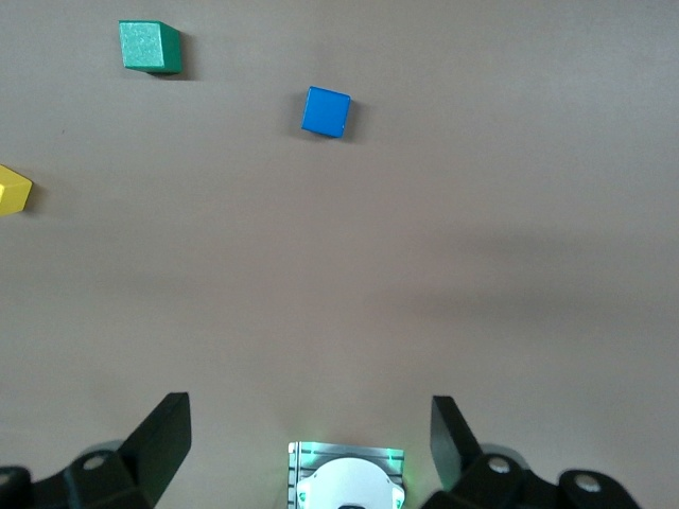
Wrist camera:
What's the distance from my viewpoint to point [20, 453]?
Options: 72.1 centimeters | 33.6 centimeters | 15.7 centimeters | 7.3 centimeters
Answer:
72.1 centimeters
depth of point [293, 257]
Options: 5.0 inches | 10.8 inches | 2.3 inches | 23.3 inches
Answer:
23.3 inches
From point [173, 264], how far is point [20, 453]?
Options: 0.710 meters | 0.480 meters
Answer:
0.480 meters
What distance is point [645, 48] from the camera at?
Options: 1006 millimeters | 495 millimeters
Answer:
495 millimeters
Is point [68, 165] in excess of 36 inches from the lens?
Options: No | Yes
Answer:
No
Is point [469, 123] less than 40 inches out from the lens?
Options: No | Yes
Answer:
Yes
